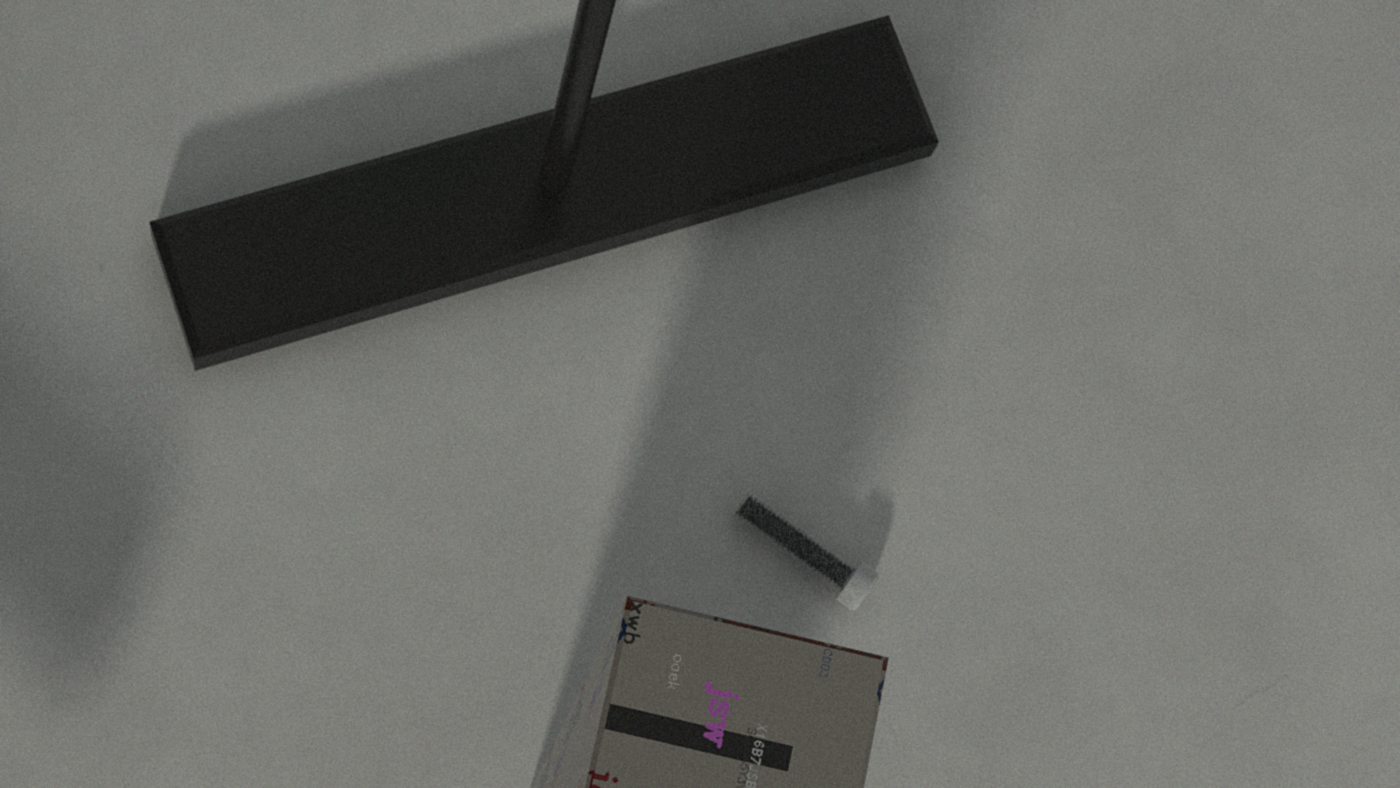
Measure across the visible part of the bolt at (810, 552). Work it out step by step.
True span ≈ 3.1 cm
Edges: (741, 503), (867, 593)
Span in pixels = √((867 − 741)² + (593 − 503)²) = 155 px
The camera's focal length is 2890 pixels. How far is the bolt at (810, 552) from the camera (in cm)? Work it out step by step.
Depth = focal length × true span / span in pixels = 2890 × 3.1 / 155 = 57.8 cm
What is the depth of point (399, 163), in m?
0.58
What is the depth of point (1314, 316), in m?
0.61
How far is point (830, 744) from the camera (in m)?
0.39
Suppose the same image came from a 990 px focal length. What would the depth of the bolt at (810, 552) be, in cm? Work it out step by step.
Depth = focal length × true span / span in pixels = 990 × 3.1 / 155 = 19.8 cm
